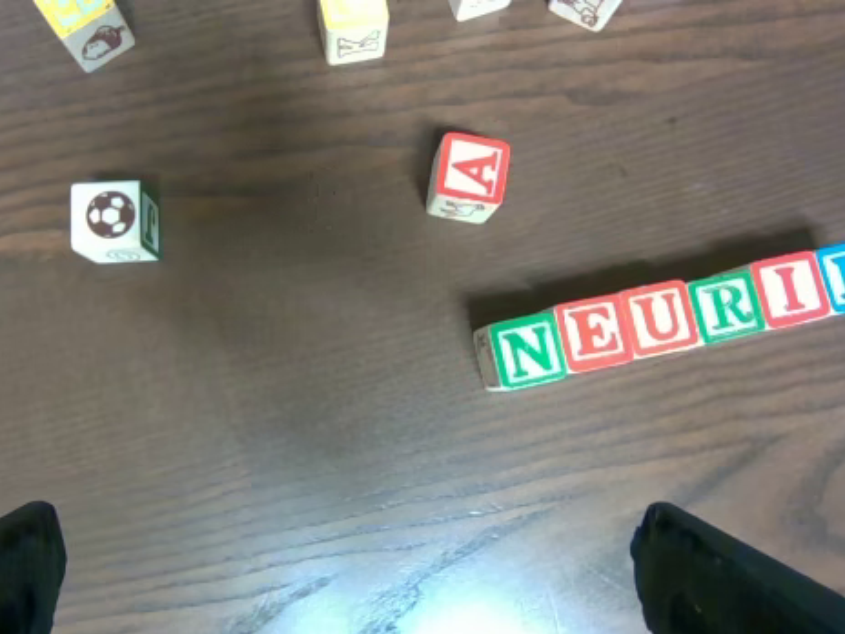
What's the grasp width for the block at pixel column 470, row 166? Around 0.033 m across.
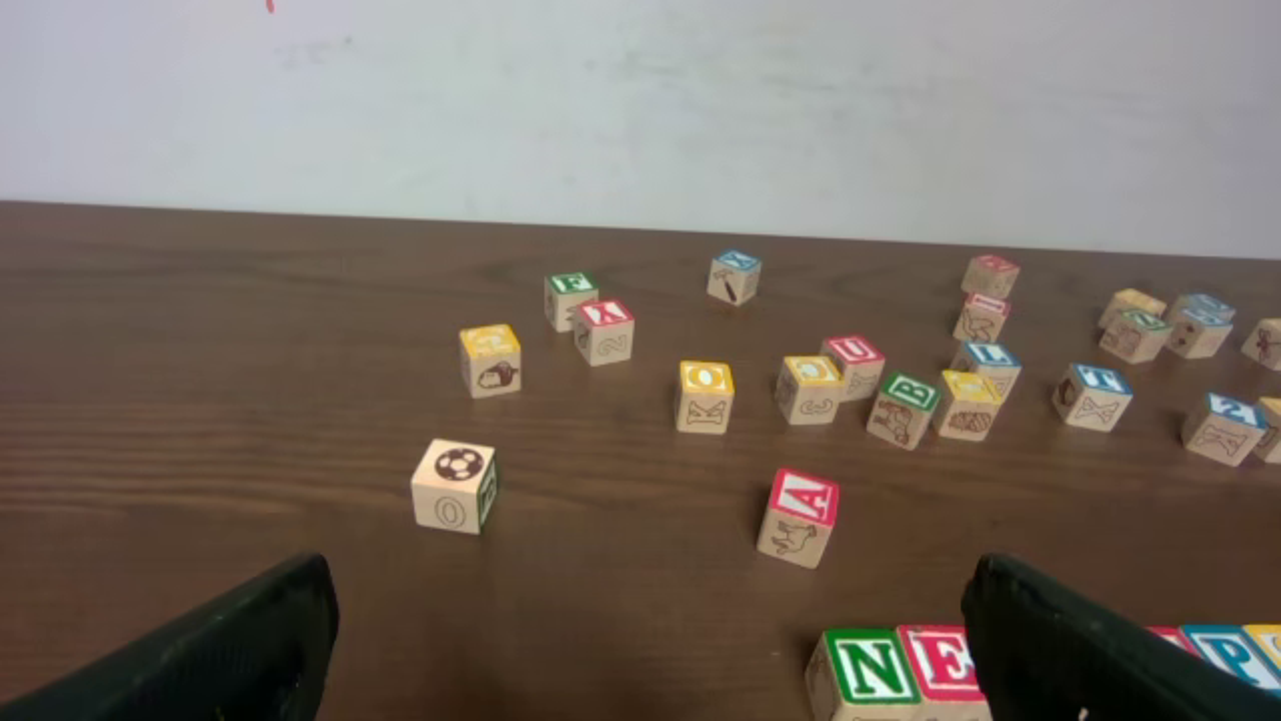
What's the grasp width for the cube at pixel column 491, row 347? Around 0.032 m across.
